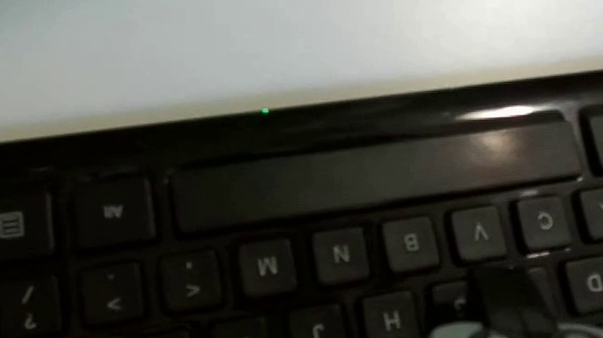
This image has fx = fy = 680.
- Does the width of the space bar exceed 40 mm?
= No.
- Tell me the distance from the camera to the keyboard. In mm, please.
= 169
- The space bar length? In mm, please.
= 112
